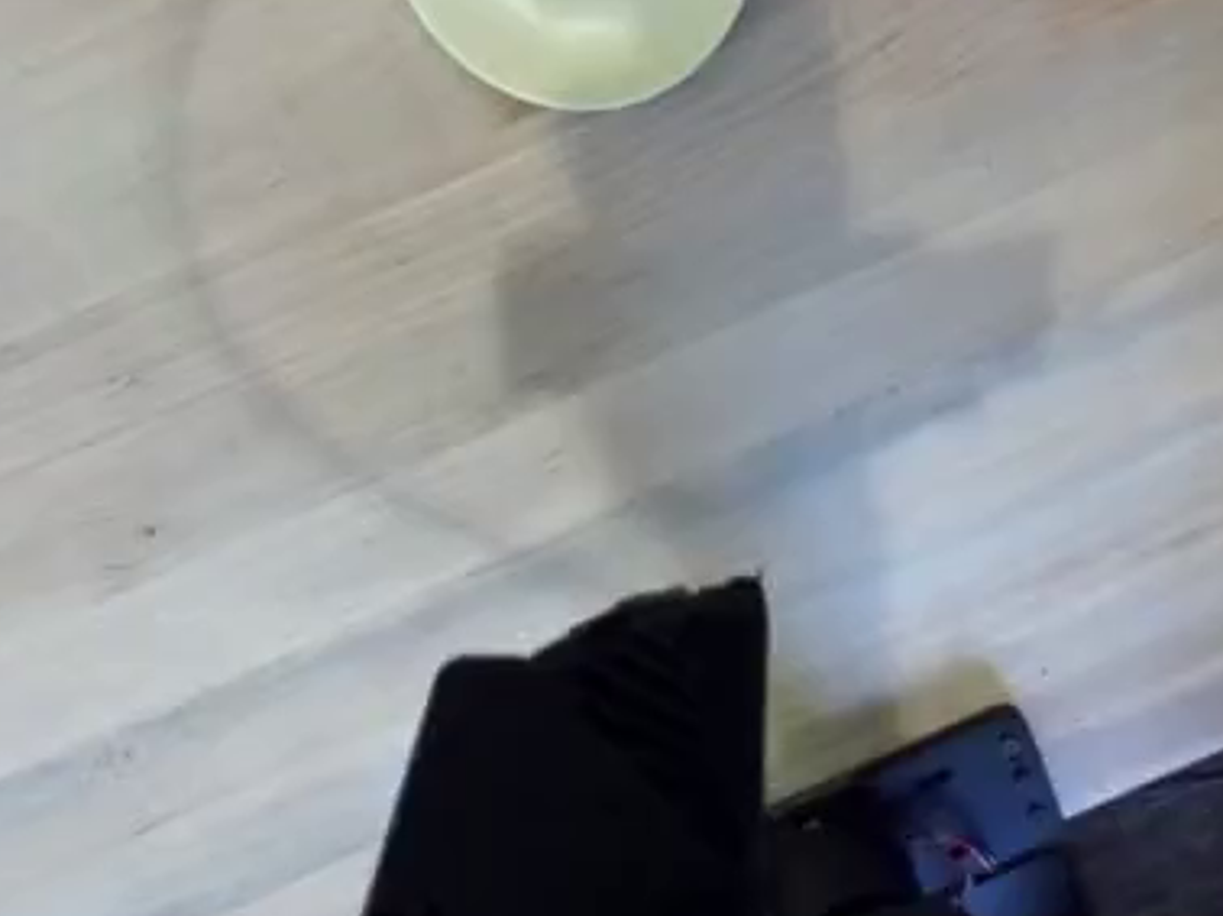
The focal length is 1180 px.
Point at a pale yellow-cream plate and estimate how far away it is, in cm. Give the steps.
Position in the image: (577, 4)
Edge pixels: (418, 21), (736, 21)
Span in pixels = 736 - 418 = 318 px
True span ≈ 10.0 cm
Depth = focal length * true span / span in pixels = 1180 * 10.0 / 318 = 37.1 cm
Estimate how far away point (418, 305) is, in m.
0.405
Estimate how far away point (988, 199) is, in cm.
42.2
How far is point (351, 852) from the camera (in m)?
0.480
